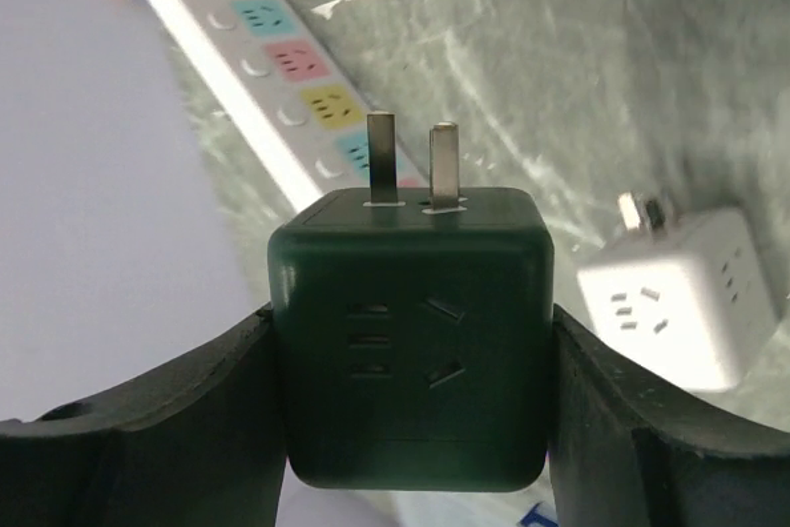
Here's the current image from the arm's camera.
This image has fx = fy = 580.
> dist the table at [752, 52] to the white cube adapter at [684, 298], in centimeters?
Approximately 9.8 centimeters
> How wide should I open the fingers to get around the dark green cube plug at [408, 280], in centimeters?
Approximately 5.4 centimeters
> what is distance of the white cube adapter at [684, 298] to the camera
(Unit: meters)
Approximately 0.212 meters
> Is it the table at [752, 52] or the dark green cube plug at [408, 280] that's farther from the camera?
The table
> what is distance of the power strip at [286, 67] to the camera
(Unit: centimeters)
Approximately 36.9 centimeters
